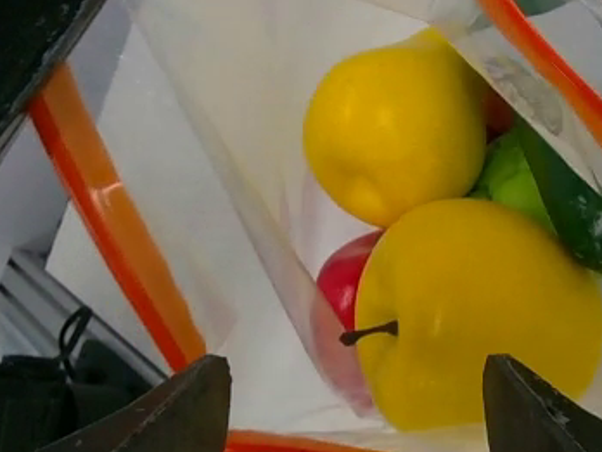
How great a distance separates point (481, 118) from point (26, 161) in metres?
0.598

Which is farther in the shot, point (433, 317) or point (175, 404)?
point (433, 317)

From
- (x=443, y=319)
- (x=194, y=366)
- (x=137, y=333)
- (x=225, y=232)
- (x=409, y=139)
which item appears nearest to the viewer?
(x=194, y=366)

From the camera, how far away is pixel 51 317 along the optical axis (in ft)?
2.183

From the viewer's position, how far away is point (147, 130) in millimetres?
619

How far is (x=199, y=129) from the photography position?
1.846 ft

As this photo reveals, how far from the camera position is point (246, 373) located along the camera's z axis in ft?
1.528

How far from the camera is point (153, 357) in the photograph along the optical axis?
0.543 m

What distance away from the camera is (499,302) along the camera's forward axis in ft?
0.687

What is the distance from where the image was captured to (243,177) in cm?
50.7

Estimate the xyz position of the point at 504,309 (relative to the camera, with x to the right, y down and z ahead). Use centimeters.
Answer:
(6.5, 2.6, 20.9)

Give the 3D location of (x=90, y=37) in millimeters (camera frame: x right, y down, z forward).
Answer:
(-214, -192, 735)

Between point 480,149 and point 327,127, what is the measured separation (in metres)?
0.058

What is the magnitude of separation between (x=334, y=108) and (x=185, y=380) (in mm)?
154

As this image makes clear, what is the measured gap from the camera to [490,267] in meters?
0.212

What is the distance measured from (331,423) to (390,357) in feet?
0.667

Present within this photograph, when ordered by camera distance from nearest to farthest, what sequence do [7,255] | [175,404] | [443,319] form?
[175,404] → [443,319] → [7,255]

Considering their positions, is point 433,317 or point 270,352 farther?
point 270,352

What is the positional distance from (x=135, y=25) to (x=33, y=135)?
165 millimetres

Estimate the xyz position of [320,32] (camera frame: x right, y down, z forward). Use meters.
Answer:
(0.015, -0.135, 0.485)

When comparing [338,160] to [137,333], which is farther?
[137,333]

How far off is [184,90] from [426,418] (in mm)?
440

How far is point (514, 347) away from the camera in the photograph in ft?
0.680
